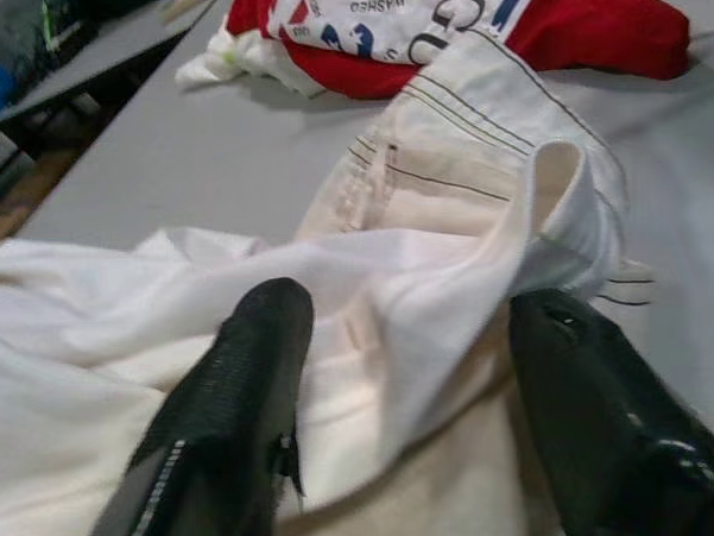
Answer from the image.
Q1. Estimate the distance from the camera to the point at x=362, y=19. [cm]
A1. 35.9

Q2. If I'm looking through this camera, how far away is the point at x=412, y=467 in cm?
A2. 10.0

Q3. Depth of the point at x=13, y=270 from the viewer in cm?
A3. 17.9

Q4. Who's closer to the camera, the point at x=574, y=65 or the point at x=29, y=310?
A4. point at x=29, y=310

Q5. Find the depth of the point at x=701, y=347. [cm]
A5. 16.2

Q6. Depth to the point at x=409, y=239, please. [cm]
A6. 14.3

